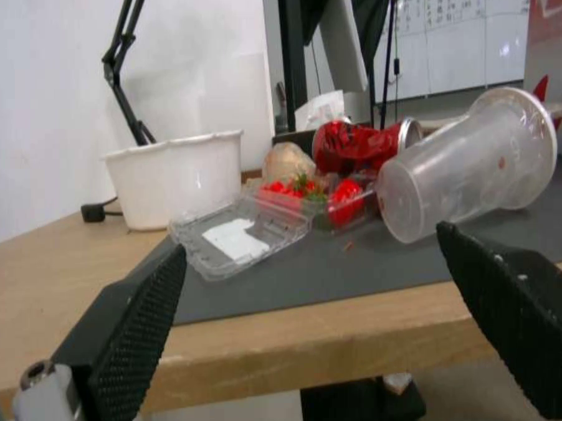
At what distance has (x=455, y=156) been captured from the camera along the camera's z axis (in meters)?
0.248

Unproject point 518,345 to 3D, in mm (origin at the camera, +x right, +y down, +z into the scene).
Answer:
(63, 27, 79)

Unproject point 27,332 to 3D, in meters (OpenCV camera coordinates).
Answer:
(-0.188, 0.068, 0.225)

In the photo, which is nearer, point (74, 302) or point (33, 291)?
point (74, 302)

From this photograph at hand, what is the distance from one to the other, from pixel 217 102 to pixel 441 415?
3.585 feet

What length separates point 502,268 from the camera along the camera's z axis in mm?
85

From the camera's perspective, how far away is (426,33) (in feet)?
7.990

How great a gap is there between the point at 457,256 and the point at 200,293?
186mm

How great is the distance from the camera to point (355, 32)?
123.2 centimetres

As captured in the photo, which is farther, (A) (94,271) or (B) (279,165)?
(B) (279,165)

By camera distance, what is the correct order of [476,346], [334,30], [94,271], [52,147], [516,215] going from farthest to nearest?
[334,30], [52,147], [94,271], [516,215], [476,346]

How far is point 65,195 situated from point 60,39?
30.0 cm

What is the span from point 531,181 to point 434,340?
181mm

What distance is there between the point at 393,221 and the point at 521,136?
0.389ft

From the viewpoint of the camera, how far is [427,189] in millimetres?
239

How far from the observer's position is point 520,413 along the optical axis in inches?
40.80

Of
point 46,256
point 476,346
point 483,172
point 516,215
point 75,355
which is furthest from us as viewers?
point 46,256

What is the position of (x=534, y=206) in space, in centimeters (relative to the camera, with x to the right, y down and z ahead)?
(25.2, -0.3, 29.6)

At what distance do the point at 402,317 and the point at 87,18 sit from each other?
2.943 ft

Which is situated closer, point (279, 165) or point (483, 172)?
point (483, 172)

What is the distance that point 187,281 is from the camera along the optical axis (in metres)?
0.263

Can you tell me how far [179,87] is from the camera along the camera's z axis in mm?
787

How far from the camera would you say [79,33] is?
0.764 meters
